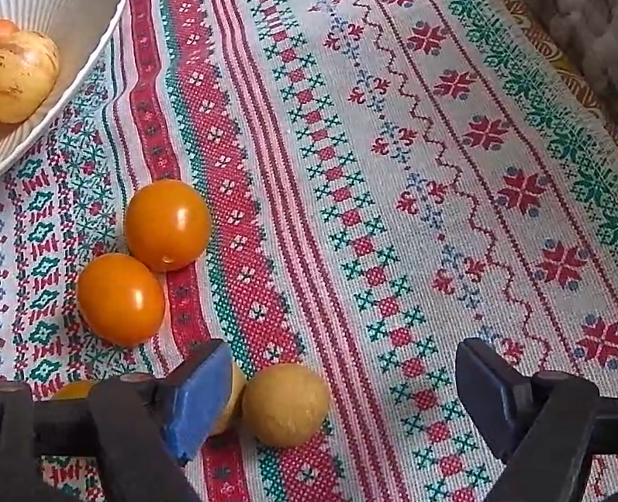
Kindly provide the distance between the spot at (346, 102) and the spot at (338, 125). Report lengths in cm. 1.2 centimeters
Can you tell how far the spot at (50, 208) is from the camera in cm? 25.3 centimeters
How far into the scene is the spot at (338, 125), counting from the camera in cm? 22.6 centimeters
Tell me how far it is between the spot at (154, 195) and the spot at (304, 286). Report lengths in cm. 6.4 centimeters
